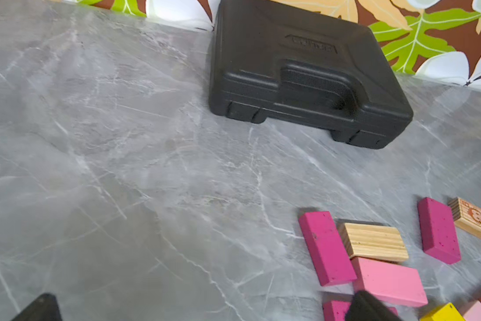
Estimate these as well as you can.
From the camera's viewpoint, the closer of the black case and the magenta block near (333, 268) is the magenta block.
